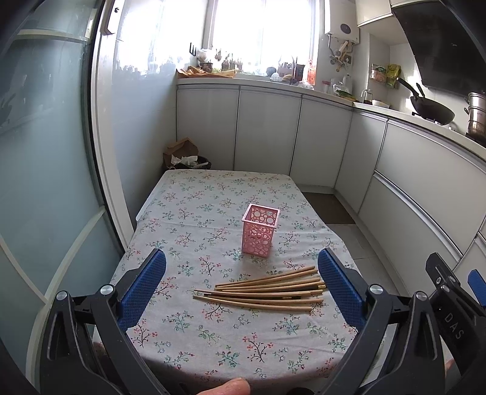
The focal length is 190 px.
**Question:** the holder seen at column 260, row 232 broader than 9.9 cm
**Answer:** No.

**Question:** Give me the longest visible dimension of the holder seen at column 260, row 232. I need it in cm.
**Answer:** 11.8 cm.

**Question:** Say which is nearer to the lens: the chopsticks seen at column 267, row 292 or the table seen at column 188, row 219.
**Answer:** The chopsticks.

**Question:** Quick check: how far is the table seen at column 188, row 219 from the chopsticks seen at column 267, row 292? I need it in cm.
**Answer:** 30.2 cm.

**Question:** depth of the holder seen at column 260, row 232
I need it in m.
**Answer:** 0.392 m.

